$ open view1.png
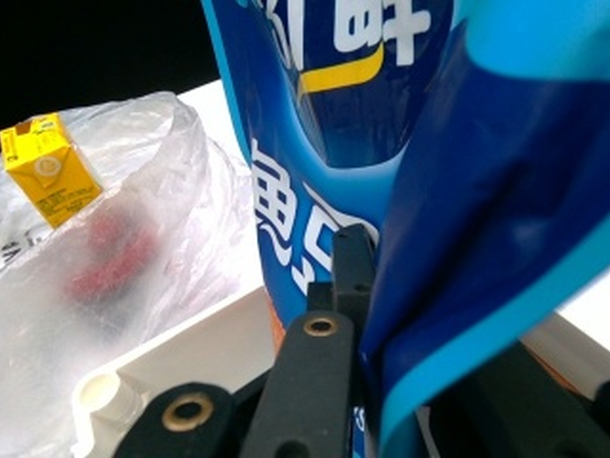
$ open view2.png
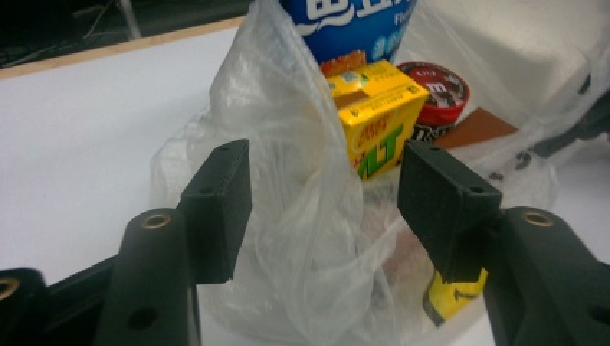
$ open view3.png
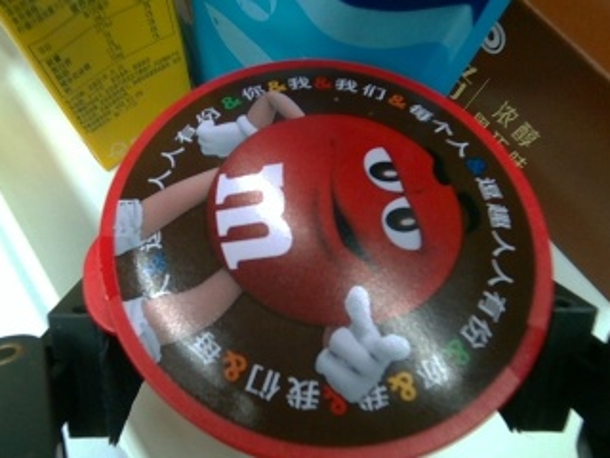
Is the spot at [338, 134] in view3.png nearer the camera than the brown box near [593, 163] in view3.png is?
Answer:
Yes
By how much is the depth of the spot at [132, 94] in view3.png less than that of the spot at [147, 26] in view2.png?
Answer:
1563 mm
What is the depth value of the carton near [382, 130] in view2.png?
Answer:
Around 182 mm
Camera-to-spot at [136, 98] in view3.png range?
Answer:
Around 128 mm
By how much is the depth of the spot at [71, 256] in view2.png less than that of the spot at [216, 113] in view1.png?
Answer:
317 mm
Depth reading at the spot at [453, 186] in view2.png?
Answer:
Around 79 mm
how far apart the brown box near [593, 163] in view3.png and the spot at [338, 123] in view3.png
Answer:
Around 91 mm
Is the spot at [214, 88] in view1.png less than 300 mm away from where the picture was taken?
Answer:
No
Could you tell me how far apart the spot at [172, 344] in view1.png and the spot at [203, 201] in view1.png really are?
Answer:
Around 97 mm
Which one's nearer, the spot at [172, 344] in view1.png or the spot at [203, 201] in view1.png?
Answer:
The spot at [172, 344] in view1.png
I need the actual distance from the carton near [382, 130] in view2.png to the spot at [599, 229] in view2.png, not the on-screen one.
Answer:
Around 231 mm
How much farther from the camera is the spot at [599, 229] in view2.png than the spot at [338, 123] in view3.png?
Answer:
182 mm
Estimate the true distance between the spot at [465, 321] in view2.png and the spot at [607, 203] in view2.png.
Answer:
Around 200 mm
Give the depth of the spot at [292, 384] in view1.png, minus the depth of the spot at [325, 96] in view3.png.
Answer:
-22 mm
